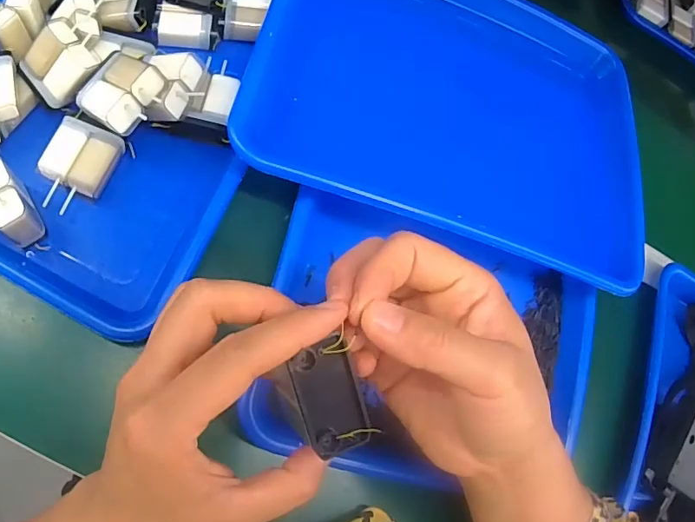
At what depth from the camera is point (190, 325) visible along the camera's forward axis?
18.6 centimetres

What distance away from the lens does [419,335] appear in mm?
188

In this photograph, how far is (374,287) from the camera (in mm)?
197

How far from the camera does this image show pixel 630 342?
1.419 feet

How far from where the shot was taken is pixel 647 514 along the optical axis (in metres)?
0.37

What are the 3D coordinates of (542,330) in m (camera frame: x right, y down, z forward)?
(0.155, 0.055, 0.399)

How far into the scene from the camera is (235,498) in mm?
187

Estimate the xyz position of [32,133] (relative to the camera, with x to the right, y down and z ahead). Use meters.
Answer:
(-0.214, -0.088, 0.314)

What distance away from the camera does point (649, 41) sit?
0.66 metres

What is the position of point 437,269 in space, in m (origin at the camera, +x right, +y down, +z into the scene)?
(0.037, 0.004, 0.214)

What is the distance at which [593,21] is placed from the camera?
2.099ft

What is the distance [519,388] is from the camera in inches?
7.47
